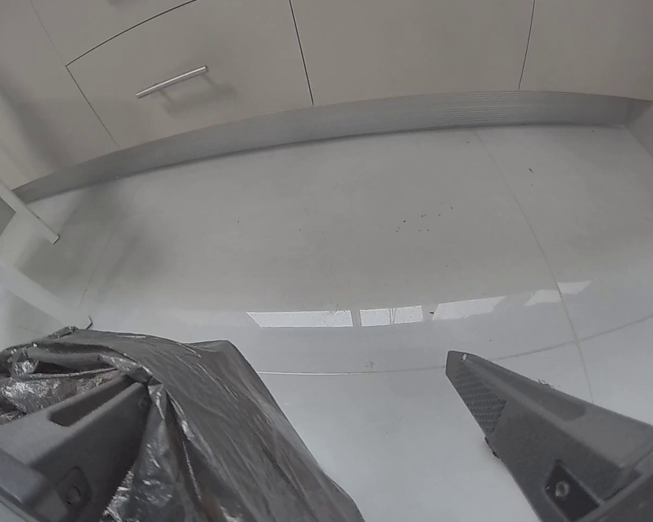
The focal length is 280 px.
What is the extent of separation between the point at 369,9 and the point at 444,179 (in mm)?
299

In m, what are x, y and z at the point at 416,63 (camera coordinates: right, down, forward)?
(0.148, -0.306, 0.358)

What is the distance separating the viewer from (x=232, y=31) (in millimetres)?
311

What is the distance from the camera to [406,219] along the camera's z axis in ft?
1.363

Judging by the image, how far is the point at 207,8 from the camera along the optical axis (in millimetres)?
276

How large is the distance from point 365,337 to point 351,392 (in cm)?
6.6

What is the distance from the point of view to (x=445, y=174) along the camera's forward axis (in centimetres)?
45.2

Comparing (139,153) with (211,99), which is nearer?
(211,99)

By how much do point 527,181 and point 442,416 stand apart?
404 millimetres

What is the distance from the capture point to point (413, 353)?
0.315m

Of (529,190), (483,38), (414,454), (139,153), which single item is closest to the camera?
(414,454)

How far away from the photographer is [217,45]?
0.328 meters

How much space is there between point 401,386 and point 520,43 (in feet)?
1.745

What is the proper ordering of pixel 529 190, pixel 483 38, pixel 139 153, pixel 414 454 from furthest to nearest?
pixel 139 153, pixel 529 190, pixel 483 38, pixel 414 454

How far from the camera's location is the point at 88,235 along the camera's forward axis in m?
0.529

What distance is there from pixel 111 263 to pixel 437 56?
707 mm

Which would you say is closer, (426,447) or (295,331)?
(426,447)

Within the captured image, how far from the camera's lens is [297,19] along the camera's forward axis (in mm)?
303

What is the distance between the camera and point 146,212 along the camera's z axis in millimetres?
529

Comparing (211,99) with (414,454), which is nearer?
(414,454)

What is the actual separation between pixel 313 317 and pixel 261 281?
0.097 meters

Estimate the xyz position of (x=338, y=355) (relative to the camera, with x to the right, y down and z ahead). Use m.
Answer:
(0.015, 0.113, 0.329)

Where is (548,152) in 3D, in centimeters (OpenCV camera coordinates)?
(45.1, -20.1, 44.0)
